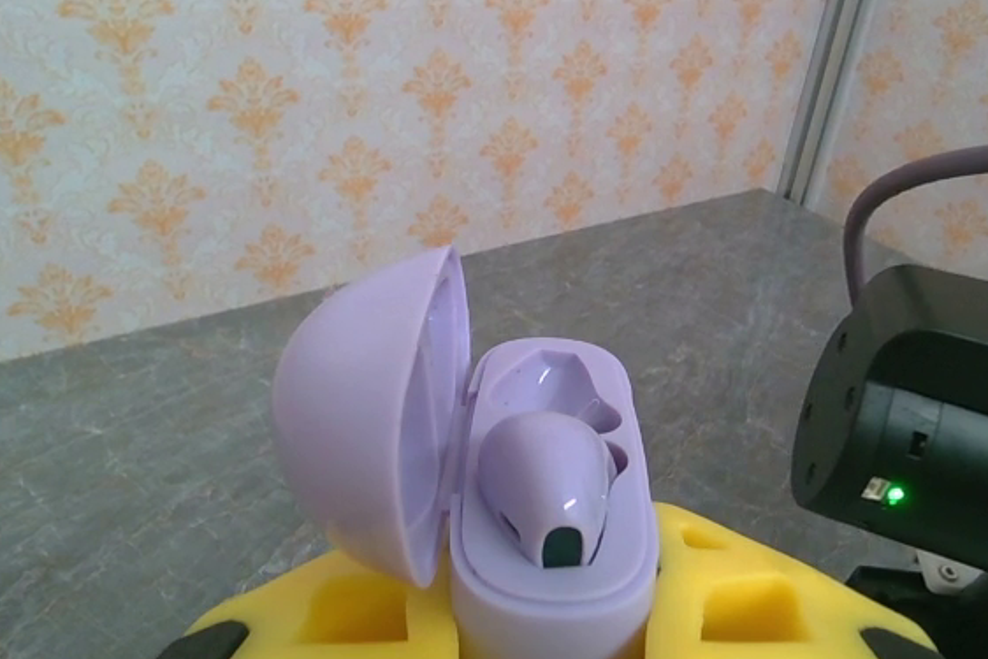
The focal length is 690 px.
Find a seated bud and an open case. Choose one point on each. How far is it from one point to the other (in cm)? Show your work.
Seated bud: at (547, 494), depth ≈ 6.0 cm
Open case: at (551, 608), depth ≈ 5.8 cm
Offset in the image plane ≈ 0.9 cm
Depth offset = 6.0 − 5.8 = 0.2 cm
Total distance = √(offset in the image plane² + depth offset²) = √(0.9² + 0.2²) = 0.9 cm
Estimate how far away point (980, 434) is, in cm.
15.8
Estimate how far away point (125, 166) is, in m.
0.46
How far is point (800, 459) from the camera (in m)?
0.20
